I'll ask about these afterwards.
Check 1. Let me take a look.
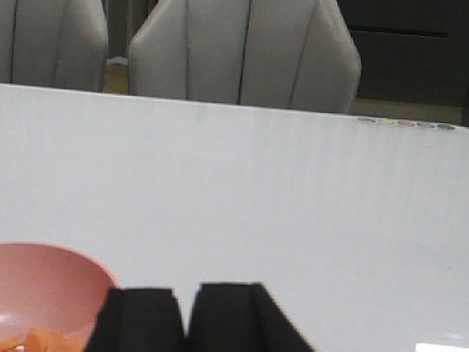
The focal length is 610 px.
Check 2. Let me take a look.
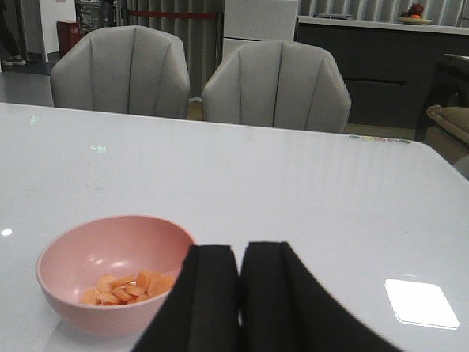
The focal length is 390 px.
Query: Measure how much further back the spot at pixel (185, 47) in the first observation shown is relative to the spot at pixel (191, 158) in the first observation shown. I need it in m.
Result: 0.60
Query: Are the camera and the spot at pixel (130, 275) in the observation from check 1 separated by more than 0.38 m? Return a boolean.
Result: True
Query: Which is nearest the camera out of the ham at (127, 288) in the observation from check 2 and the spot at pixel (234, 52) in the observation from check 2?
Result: ham at (127, 288) in the observation from check 2
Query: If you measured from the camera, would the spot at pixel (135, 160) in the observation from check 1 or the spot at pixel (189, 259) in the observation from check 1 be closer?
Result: spot at pixel (189, 259) in the observation from check 1
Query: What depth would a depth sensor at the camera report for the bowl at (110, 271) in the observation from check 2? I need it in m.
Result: 0.40
